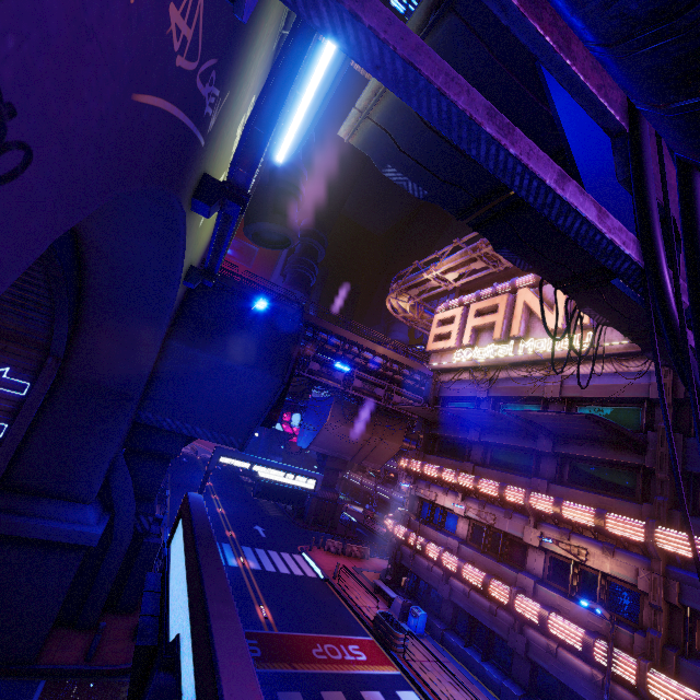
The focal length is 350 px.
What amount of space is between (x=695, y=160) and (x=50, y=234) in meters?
4.03

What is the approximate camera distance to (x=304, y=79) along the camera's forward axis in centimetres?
1742

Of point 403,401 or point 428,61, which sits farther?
point 403,401

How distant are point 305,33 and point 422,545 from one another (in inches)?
985

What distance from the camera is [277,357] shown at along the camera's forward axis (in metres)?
15.3

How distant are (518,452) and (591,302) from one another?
12115 mm

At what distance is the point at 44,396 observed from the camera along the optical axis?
11594 millimetres

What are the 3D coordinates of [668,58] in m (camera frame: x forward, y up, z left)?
(1.67, 1.39, -1.53)

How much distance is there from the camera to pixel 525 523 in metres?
18.3

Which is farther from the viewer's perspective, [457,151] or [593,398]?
[593,398]

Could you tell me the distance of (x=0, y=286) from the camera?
5.99ft

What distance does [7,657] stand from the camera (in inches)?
410

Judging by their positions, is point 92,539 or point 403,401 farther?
point 403,401

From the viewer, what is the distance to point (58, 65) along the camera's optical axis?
5.09 ft

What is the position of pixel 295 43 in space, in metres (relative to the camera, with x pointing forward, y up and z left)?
(6.15, 5.39, 0.95)

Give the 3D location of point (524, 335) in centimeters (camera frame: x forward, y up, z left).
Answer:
(2142, 90, -1068)

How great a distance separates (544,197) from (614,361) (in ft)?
62.5

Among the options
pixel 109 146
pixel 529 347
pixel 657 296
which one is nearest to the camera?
pixel 109 146

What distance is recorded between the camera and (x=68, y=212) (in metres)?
2.18

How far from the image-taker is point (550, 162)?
2.29m

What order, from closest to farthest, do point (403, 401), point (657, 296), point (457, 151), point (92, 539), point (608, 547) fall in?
point (657, 296) → point (457, 151) → point (92, 539) → point (608, 547) → point (403, 401)

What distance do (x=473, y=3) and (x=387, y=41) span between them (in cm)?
542

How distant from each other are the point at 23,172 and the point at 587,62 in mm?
3641
